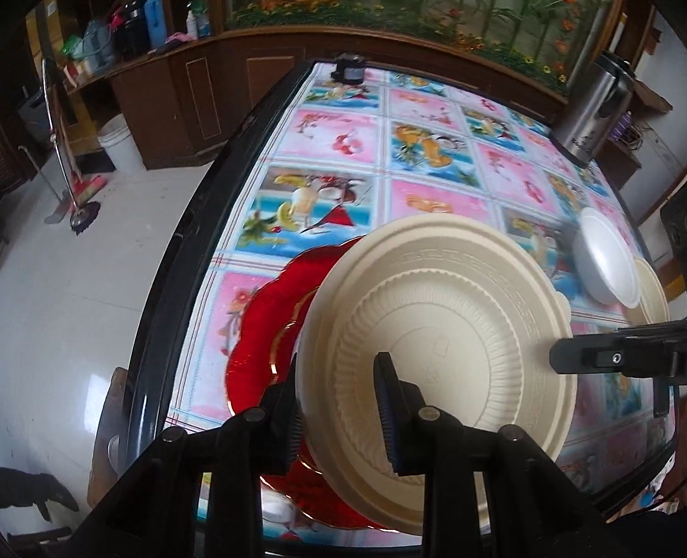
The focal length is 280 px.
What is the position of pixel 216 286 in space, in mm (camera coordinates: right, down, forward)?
(-112, 6, 228)

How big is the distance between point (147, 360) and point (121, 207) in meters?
1.593

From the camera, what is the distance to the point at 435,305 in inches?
5.76

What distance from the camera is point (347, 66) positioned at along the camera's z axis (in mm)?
412

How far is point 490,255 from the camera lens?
5.08 inches

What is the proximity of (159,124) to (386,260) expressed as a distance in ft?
5.287

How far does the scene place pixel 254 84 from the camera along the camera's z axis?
108.5 centimetres

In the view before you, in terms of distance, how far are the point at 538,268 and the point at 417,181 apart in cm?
22.2

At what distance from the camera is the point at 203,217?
0.261m

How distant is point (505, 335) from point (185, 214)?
0.318 m

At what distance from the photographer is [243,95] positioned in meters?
1.140

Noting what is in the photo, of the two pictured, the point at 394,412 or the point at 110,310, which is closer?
the point at 394,412

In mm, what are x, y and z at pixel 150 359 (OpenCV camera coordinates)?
(-164, 67, 187)

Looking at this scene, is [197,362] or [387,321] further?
[197,362]

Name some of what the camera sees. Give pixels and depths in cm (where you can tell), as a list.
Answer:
- red plate (257, 344): 17.1 cm
- white bowl (609, 258)
- cream plate (440, 367): 14.1 cm
- steel kettle (591, 113)
- tabletop (435, 194): 30.6 cm

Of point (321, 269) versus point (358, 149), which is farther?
point (358, 149)

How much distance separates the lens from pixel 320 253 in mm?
201

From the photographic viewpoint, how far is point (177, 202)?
1.233 m
